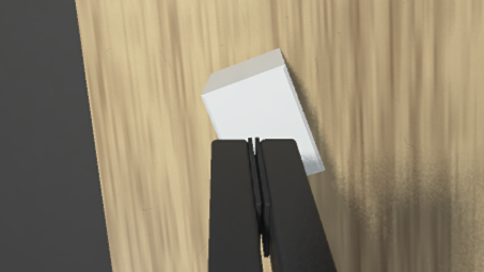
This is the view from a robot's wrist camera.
the spot at pixel <326, 20> left-right relation to gripper:
right
fingertip line-up move for the spot at pixel <128, 240> (cm; use signs: + is right and down):
-6.0, 10.2
tool tip to the block along axis (cm):
4.3
side offset from the jaws to the block (cm; count right as positive):
0.6
